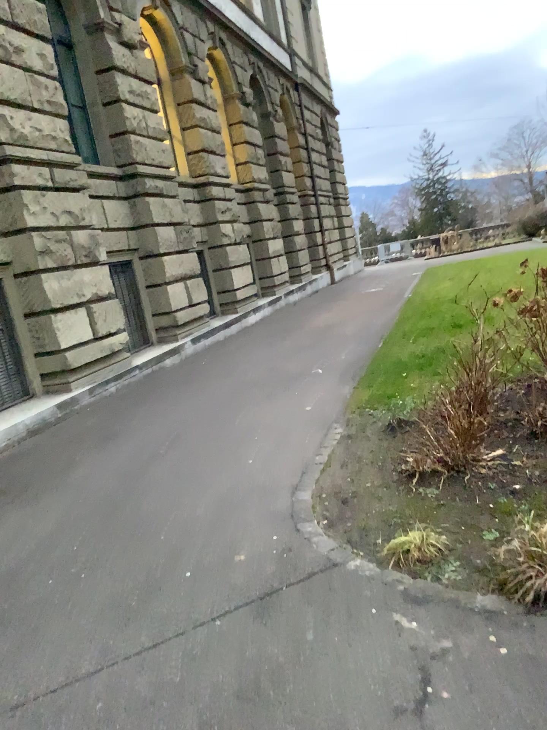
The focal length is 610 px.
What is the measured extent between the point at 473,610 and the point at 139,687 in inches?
52.3

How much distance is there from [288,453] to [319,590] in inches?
80.2

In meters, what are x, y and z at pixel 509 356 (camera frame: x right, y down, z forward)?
(1.67, 0.00, 4.25)

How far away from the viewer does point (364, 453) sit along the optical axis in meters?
4.41

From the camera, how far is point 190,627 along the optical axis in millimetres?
2627

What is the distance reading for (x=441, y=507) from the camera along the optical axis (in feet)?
10.9

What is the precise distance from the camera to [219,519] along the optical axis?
3.72 metres

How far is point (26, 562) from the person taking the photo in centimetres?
356

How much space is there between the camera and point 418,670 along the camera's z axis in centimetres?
214

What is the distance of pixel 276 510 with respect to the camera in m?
3.72

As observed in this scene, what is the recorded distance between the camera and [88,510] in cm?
420

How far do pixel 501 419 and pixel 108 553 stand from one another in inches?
101

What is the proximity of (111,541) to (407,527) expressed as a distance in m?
1.76

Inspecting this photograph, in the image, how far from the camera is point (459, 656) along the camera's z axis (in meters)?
2.17

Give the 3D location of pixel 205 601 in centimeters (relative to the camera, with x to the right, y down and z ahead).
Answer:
(-31, 113, 281)

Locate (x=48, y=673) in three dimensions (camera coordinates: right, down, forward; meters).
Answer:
(-0.91, 1.29, 2.48)

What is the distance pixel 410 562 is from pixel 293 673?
2.82 ft
